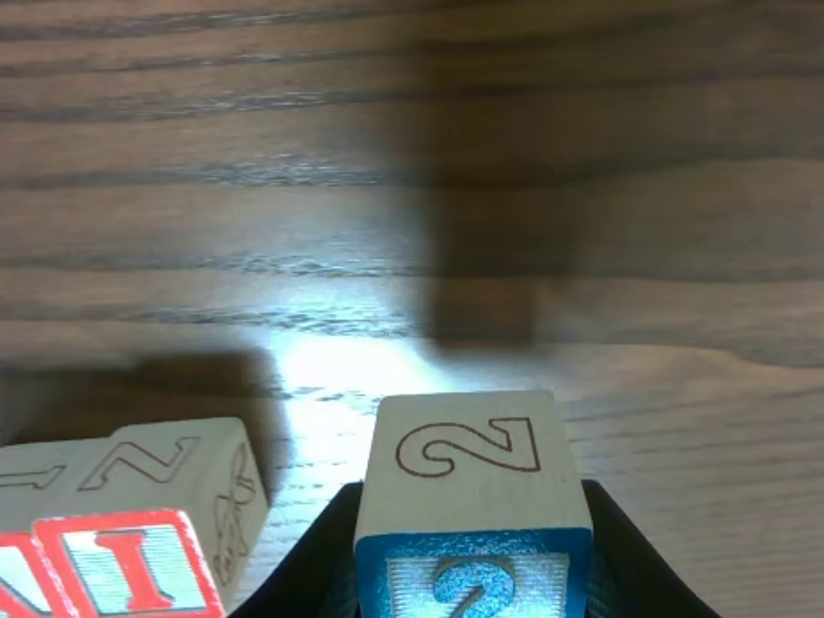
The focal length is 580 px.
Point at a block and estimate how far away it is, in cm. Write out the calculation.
Position in the image: (475, 517)
Opposite edges: (359, 515), (588, 515)
Size in pixels = 588 - 359 = 229 px
True size ≈ 2.9 cm
Distance = focal length * true size / size in pixels = 580 * 2.9 / 229 = 7.3 cm
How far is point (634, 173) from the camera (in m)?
0.110
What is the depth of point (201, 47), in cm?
10.1
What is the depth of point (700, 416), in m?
0.132
